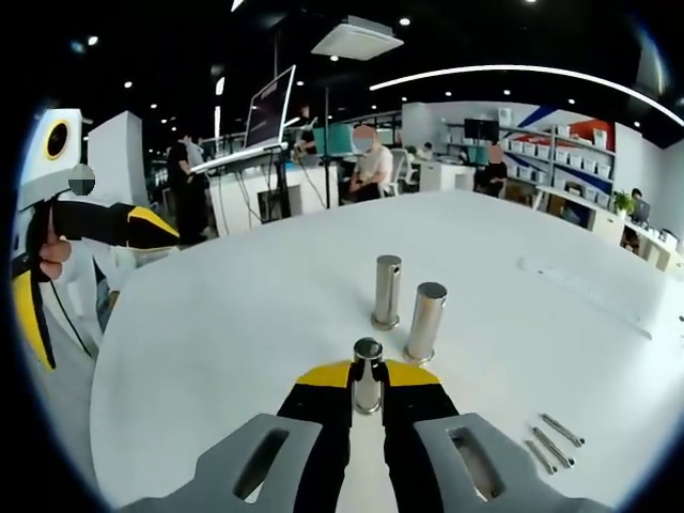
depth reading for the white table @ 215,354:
6.3 inches
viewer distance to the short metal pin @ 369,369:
4.1 inches
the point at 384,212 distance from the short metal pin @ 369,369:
18.3 inches
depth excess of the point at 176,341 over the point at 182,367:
1.0 inches
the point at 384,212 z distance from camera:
20.9 inches
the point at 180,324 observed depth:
7.3 inches
